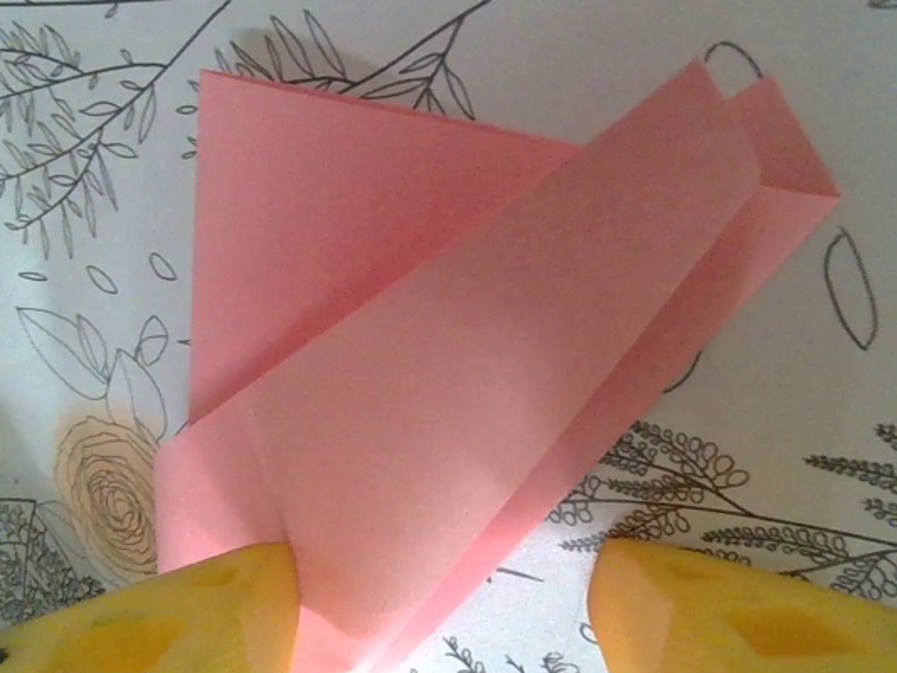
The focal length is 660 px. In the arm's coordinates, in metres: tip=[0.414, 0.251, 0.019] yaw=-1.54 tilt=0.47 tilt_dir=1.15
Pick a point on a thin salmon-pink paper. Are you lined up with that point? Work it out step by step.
Thin salmon-pink paper: pixel (440, 308)
Going straight down, the gripper lands at: (459, 566)
Error right in the picture ≈ -0.001 m
Error up in the picture ≈ 0.038 m
Picture right, in the arm's axes = (cos(yaw), sin(yaw)) = (cos(-1.54), sin(-1.54)) = (0.031, -1.000)
Picture up, in the arm's axes = (-sin(yaw), cos(yaw)) = (1.000, 0.031)
Move = error right × picture right + error up × picture up = -0.001 × (0.031, -1.000) + 0.038 × (1.000, 0.031) = (0.038, 0.002) m
Target = tip + move = (0.414, 0.251) + (0.038, 0.002) = (0.452, 0.253) m
Length of the move = √(0.038² + 0.002²) = 0.038 m
Lined up (within 0.02 m)? 0.038 ≥ 0.02, so no
